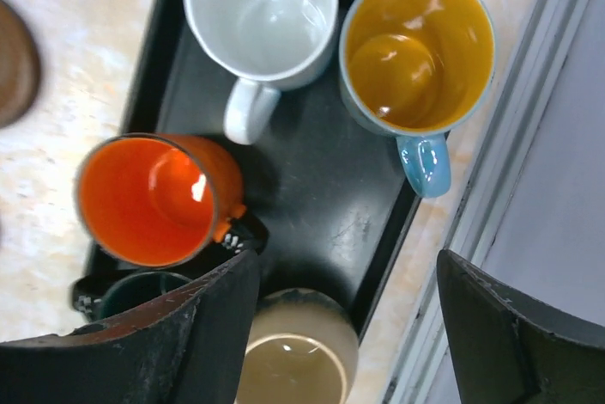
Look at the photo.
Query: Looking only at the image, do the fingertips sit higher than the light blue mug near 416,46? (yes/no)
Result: No
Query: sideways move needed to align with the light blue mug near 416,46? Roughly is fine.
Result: Right by 53 mm
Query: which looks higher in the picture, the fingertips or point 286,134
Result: Point 286,134
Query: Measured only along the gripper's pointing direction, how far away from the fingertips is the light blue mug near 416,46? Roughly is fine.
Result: About 213 mm
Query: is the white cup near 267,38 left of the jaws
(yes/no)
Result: Yes
